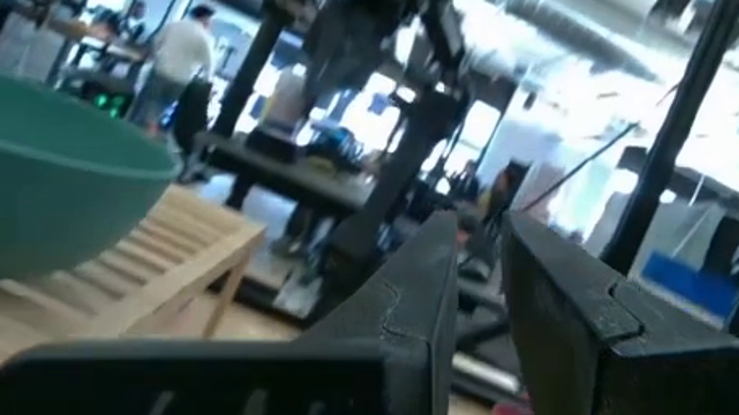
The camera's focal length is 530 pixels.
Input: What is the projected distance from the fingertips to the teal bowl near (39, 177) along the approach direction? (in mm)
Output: Looks like 78 millimetres.
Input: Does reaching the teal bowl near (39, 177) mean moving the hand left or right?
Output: I'd say left.
